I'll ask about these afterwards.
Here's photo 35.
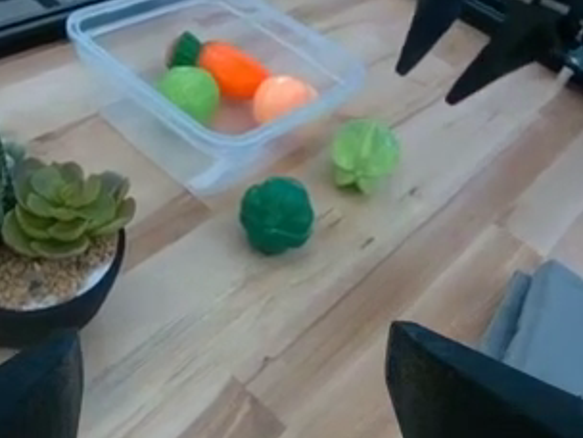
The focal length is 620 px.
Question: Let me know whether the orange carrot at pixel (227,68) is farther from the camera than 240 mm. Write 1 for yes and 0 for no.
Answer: 1

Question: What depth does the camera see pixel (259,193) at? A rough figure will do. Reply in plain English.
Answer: In camera coordinates, pixel (259,193) has a depth of 396 mm.

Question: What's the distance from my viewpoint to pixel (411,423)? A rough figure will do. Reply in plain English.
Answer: The image puts pixel (411,423) at a depth of 100 mm.

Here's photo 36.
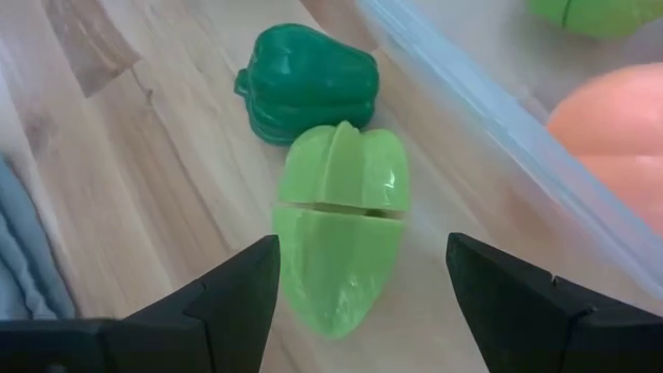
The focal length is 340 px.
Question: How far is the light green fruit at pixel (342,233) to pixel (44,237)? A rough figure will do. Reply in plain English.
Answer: Taking depth into account, the light green fruit at pixel (342,233) and pixel (44,237) are 169 mm apart.

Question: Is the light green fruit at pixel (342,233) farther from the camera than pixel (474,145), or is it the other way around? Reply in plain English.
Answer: Between the light green fruit at pixel (342,233) and pixel (474,145), the more distant from the lens is pixel (474,145).

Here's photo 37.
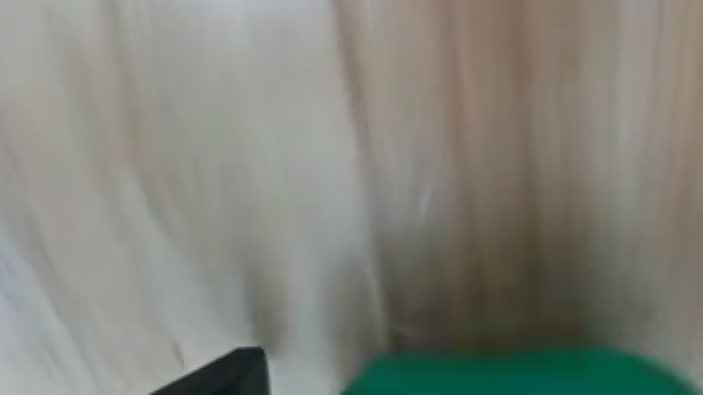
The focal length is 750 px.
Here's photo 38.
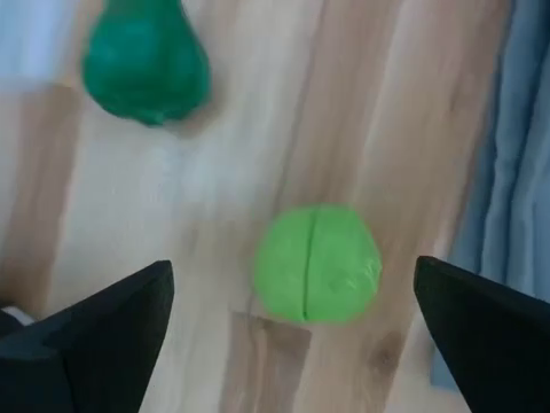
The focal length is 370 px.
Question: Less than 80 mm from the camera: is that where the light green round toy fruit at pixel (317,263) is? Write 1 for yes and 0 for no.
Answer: 0

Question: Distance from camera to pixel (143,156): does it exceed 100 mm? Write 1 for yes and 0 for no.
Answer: 1

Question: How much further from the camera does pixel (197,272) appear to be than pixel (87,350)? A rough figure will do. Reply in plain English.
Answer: The front-to-back separation from pixel (87,350) back to pixel (197,272) is 113 mm.

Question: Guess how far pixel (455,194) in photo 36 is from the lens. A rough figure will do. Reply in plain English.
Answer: Pixel (455,194) in photo 36 sits 143 mm from the camera.

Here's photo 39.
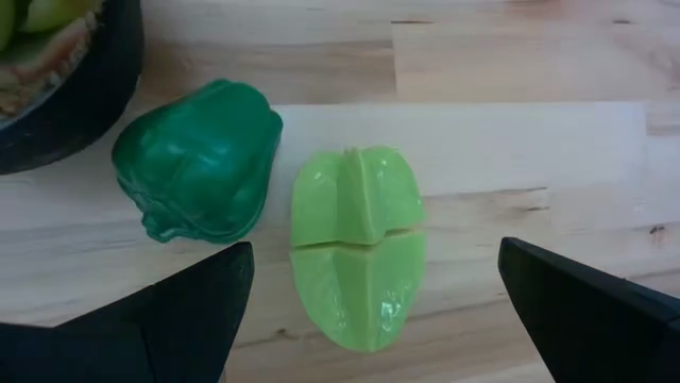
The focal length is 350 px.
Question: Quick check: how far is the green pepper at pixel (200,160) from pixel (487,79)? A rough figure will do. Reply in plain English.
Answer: Pixel (487,79) lies at a distance from the green pepper at pixel (200,160) of about 142 mm.

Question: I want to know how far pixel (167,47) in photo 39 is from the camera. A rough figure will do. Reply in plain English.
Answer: The distance between the lens and pixel (167,47) in photo 39 is 138 mm.

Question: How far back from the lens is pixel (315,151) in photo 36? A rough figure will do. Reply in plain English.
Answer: Seen from the camera, pixel (315,151) in photo 36 lies at a depth of 121 mm.

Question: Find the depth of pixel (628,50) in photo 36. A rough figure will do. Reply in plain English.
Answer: The camera is separated from pixel (628,50) in photo 36 by 141 mm.

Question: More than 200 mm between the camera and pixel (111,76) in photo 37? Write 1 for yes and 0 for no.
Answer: 0

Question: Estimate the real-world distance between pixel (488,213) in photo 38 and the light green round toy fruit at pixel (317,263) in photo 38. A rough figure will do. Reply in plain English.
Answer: Taking depth into account, pixel (488,213) in photo 38 and the light green round toy fruit at pixel (317,263) in photo 38 are 83 mm apart.

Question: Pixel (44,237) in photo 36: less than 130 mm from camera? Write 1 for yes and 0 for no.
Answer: 0

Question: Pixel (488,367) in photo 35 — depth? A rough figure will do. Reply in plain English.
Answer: Relative to the camera, pixel (488,367) in photo 35 sits at a depth of 90 mm.

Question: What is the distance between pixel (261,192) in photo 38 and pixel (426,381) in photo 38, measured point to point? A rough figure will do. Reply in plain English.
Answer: Pixel (261,192) in photo 38 and pixel (426,381) in photo 38 sit about 121 mm from each other.

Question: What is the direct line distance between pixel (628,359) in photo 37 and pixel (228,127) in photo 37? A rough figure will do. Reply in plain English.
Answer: From pixel (628,359) in photo 37 to pixel (228,127) in photo 37 it is 60 mm.

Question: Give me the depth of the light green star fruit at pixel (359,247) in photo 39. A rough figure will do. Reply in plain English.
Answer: The light green star fruit at pixel (359,247) in photo 39 lies at roughly 116 mm from the camera.

